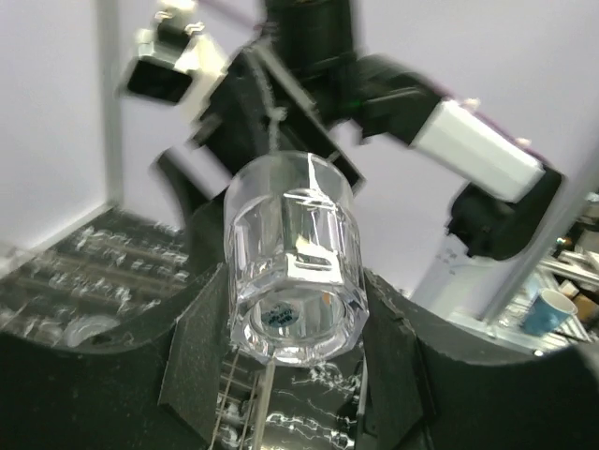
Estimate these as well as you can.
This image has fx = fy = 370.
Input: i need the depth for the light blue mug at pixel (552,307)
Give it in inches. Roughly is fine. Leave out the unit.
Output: 33
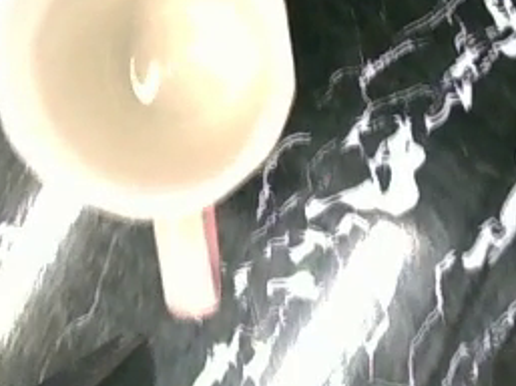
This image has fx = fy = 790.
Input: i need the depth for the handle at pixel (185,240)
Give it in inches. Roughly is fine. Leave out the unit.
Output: 9
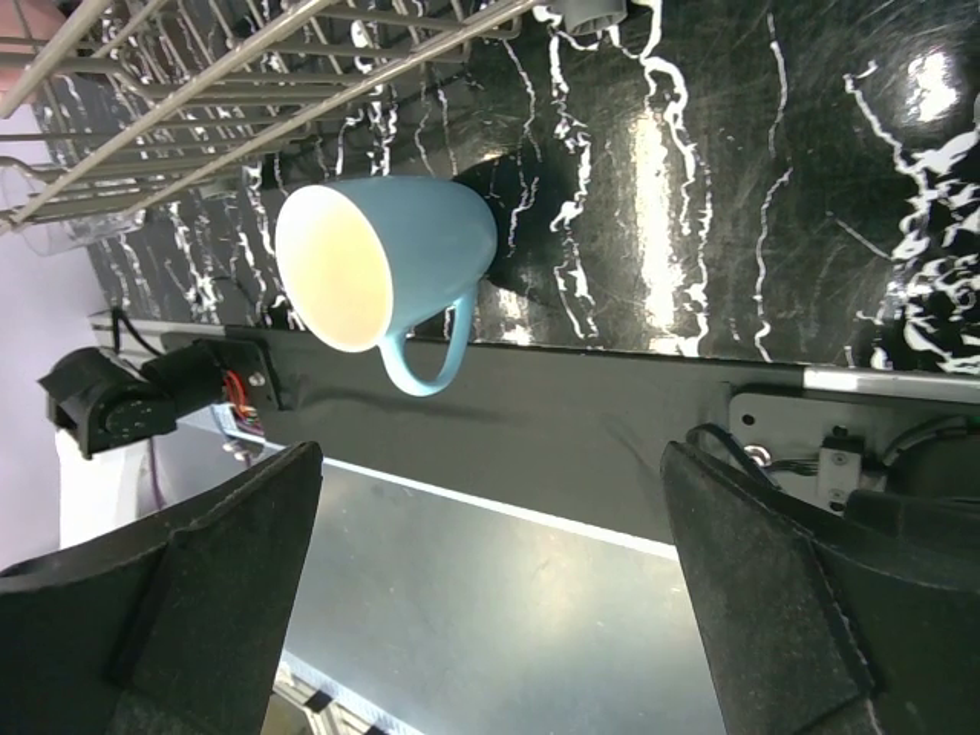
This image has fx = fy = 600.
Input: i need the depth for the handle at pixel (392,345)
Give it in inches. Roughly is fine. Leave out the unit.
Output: 12
